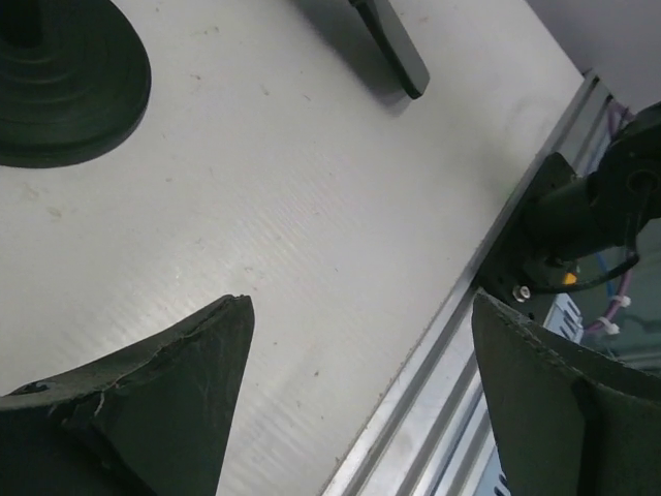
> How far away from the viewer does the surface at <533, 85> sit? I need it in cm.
46.8 centimeters
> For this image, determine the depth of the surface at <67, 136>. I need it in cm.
21.8 centimeters
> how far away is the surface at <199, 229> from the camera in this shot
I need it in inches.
9.6 inches
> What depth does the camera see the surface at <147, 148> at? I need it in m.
0.247 meters
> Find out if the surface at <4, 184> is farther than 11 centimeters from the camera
Yes
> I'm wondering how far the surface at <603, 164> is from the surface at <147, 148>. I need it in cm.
29.4 centimeters
